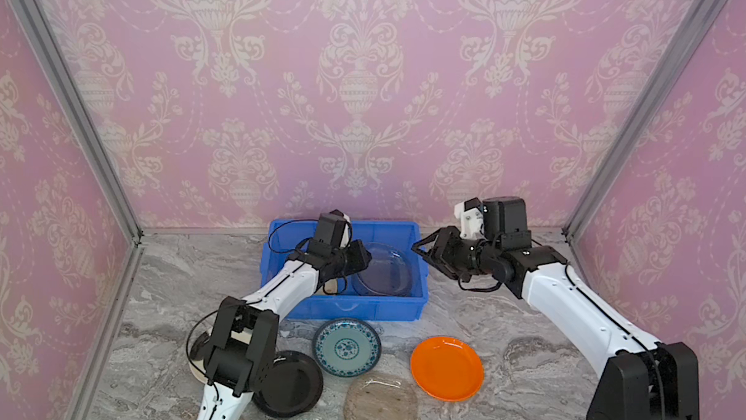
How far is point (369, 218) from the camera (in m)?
1.255
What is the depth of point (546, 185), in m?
1.163
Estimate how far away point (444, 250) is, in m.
0.789
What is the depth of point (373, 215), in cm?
123.5
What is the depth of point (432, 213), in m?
1.233
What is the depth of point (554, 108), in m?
0.996
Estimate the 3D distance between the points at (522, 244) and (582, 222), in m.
0.635
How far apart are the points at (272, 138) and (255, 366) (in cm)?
58.8
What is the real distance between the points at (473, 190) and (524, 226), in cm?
49.5
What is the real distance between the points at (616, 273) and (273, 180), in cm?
86.4
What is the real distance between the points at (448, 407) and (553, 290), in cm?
40.9
